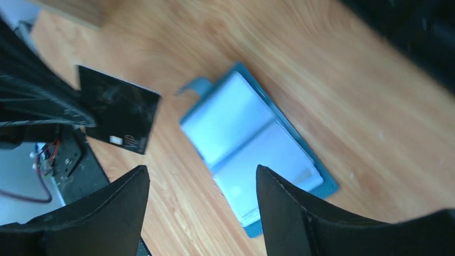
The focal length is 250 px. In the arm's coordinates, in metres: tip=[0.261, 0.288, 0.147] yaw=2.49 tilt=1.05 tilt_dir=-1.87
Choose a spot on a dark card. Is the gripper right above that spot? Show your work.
Dark card: pixel (122, 103)
Spot straight below the gripper: (265, 165)
Gap right in the image ~ -0.053 m
Gap up in the image ~ 0.046 m
Image right, in the arm's axes = (cos(yaw), sin(yaw)) = (cos(2.49), sin(2.49)) = (-0.795, 0.606)
Image up, in the arm's axes = (-sin(yaw), cos(yaw)) = (-0.606, -0.795)
Move = gap right * image right + gap up * image up = -0.053 * (-0.795, 0.606) + 0.046 * (-0.606, -0.795) = (0.014, -0.069) m
New position = tip + move = (0.261, 0.288) + (0.014, -0.069) = (0.275, 0.219) m
Length of the move = sqrt(0.014**2 + (-0.069)**2) = 0.070 m
Lined up (within 0.02 m)? 0.070 >= 0.02, so no
